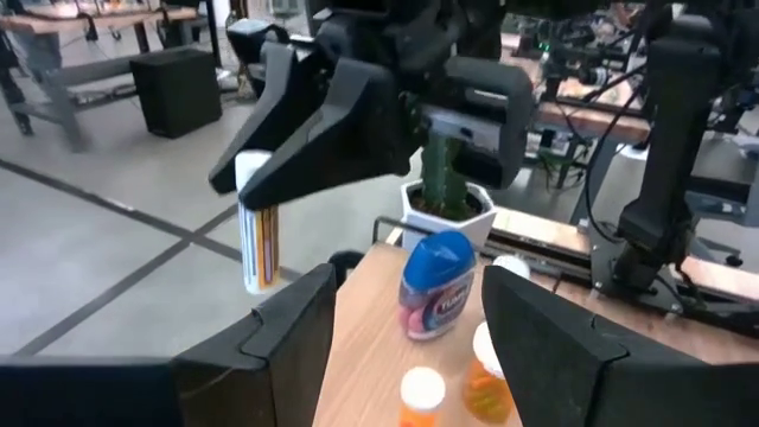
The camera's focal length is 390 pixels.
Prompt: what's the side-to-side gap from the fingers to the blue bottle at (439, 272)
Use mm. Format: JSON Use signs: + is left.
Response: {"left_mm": -34}

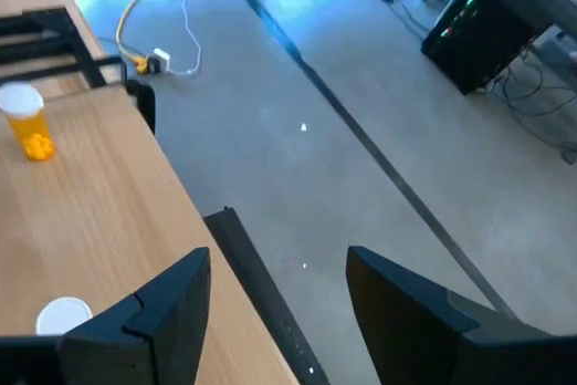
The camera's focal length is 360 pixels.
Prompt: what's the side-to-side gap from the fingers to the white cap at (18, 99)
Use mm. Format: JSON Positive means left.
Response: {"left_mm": 165}

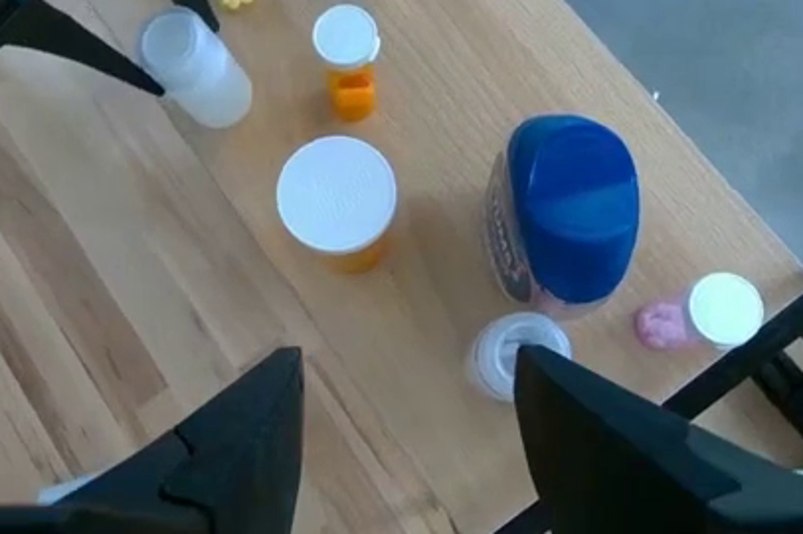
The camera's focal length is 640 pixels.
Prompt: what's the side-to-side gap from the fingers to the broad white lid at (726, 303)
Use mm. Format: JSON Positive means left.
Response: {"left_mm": -121}

